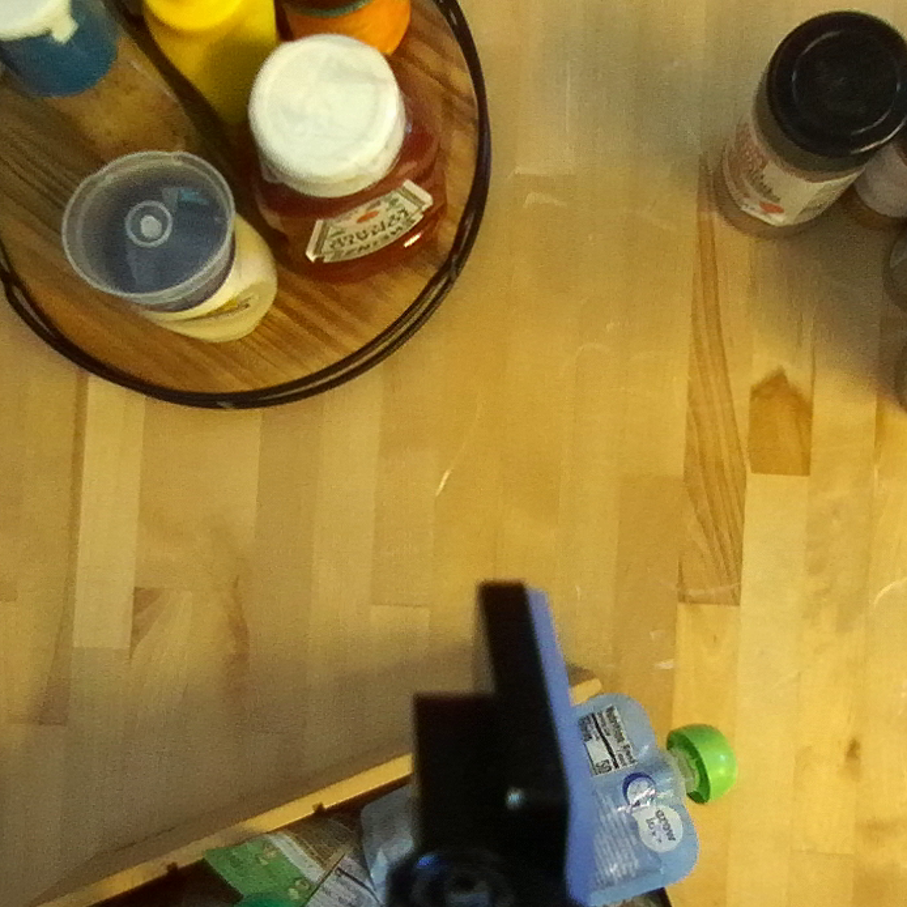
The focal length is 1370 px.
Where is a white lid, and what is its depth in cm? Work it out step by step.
Position in the image: (328, 96)
Edge pixels: (307, 37), (346, 194)
Apparent size = sqrt((346 - 307)^2 + (194 - 37)^2) = 162 px
Real size ≈ 5.4 cm
Depth = focal length * real size / apparent size = 1370 * 5.4 / 162 = 45.7 cm
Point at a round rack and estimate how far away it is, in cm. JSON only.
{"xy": [336, 326], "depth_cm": 62.4}
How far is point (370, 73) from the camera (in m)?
0.462
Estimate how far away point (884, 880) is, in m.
0.617
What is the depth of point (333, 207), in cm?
51.2
